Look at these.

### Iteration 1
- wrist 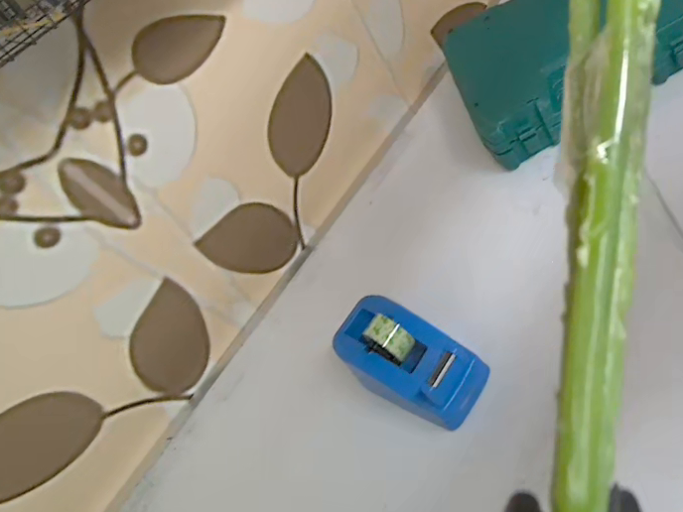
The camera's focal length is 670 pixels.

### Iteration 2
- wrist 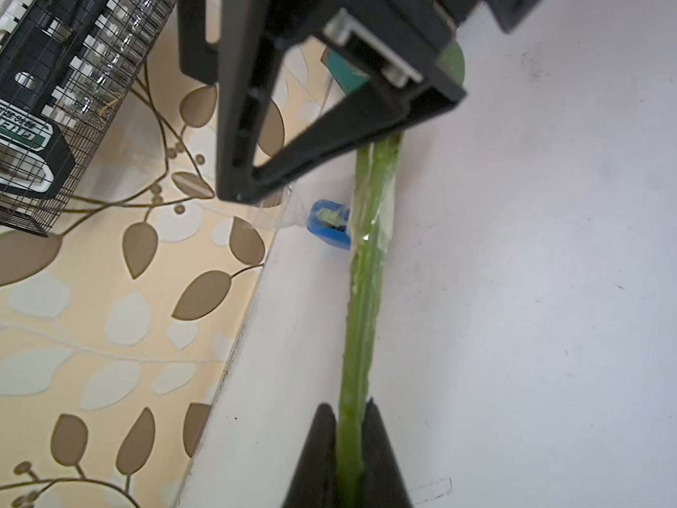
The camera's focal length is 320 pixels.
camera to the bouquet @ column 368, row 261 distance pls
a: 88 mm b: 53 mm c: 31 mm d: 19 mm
a: 88 mm
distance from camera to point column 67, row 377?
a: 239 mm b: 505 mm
b: 505 mm
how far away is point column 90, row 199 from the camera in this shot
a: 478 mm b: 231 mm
a: 478 mm
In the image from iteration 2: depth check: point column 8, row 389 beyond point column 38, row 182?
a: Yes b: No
a: Yes
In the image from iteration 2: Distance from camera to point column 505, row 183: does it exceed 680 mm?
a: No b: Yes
a: No
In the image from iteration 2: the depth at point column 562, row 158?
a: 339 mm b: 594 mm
a: 339 mm
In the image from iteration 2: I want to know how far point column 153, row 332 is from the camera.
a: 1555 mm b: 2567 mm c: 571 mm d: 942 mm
c: 571 mm
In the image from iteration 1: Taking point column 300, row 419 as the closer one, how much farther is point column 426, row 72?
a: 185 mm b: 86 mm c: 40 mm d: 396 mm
a: 185 mm
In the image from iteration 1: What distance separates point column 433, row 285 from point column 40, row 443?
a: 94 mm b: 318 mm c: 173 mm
b: 318 mm
